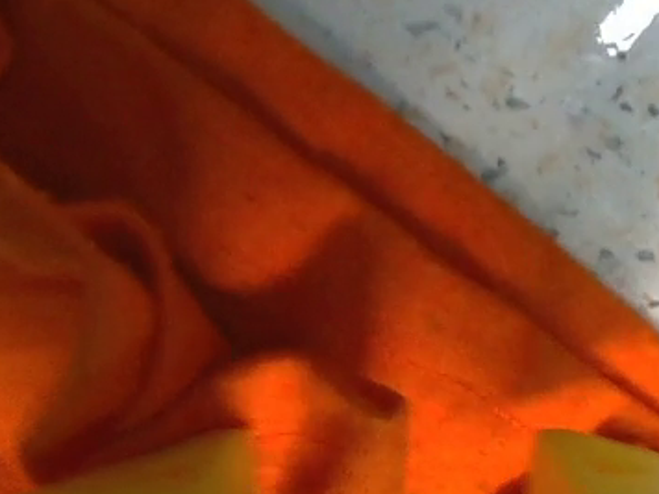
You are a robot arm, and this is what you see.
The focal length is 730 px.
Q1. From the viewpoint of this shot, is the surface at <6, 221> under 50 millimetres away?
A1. no

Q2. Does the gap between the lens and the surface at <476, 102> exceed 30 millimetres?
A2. yes

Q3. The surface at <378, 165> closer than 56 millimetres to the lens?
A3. no

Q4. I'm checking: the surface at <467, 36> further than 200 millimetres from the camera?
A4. no

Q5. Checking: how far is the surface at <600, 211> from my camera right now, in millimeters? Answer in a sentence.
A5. I'd say 88 millimetres.

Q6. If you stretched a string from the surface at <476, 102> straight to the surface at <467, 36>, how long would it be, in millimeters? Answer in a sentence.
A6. The distance is about 8 millimetres.

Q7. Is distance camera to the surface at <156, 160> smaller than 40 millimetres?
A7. no

